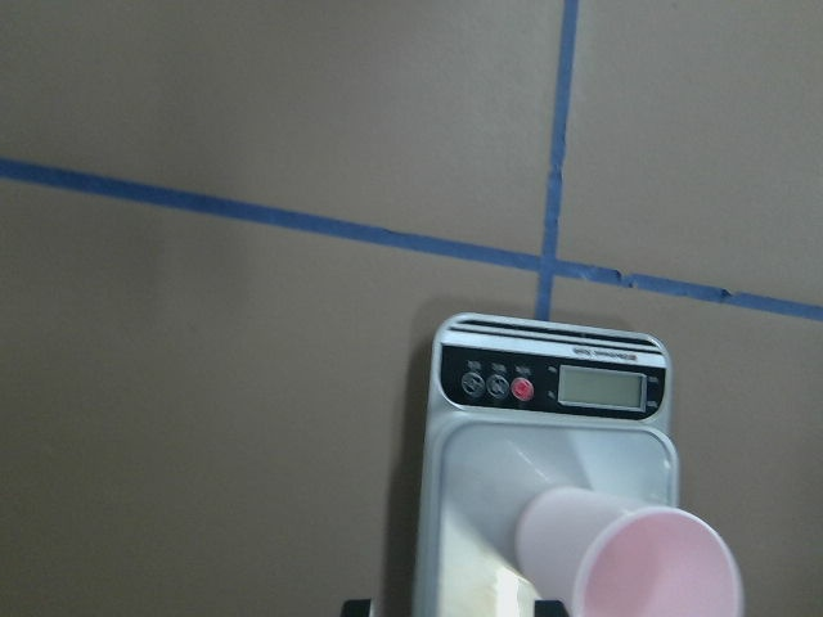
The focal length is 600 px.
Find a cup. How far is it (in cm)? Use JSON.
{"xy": [581, 549], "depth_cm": 25.4}
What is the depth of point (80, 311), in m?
0.32
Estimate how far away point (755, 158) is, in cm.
40.7
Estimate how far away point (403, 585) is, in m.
0.34
